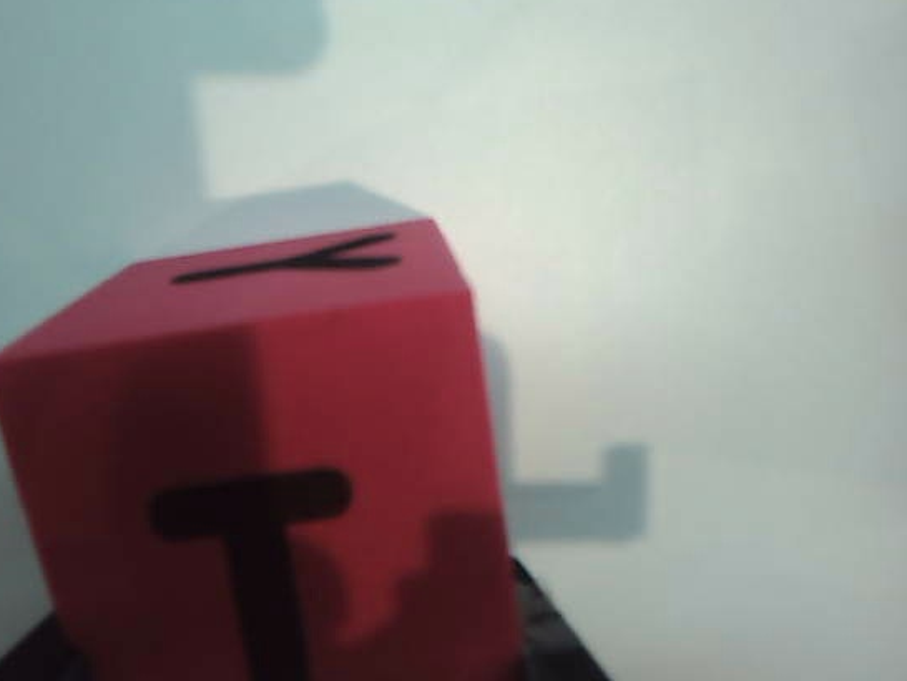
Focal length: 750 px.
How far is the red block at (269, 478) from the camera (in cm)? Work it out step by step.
Actual size: about 4.6 cm
Endpoints: (27, 515), (490, 446)
Size in the image = sqrt((490 - 27)^2 + (515 - 446)^2) = 468 px
Distance = focal length * actual size / size in the image = 750 * 4.6 / 468 = 7.4 cm
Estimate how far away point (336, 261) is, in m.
0.096
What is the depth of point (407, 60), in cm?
11.7
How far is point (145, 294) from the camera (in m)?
0.093
